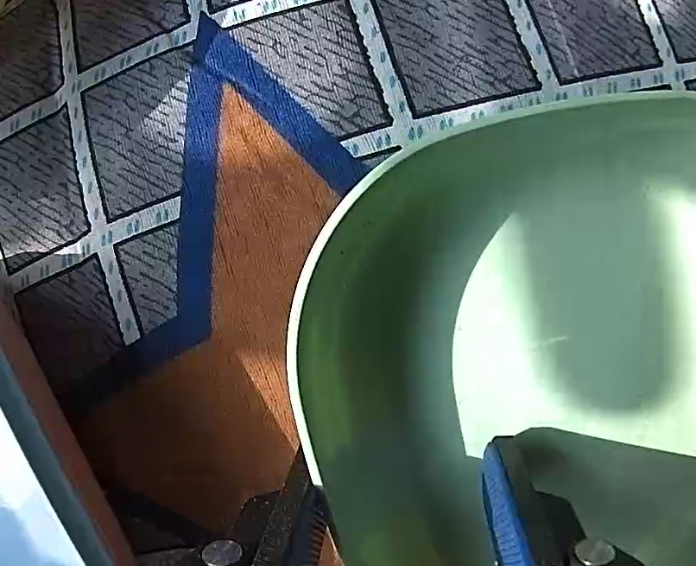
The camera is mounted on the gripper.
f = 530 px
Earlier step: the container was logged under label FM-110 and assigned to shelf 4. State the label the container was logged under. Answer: The container was logged under label FM-110.
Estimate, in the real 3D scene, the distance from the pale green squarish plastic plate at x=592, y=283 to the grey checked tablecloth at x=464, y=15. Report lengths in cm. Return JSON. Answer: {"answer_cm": 8.0}
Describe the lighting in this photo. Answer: Strong, uneven light makes bright patches and distinct shadows, especially inside the container.
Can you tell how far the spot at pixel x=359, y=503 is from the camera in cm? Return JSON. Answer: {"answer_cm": 11.4}
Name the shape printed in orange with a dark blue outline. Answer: A star
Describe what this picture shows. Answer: A gripper's two jaws are at the rim of a pale green, rounded container resting on a grey patterned fabric with an orange and blue star, with part of a pale object at the left edge.
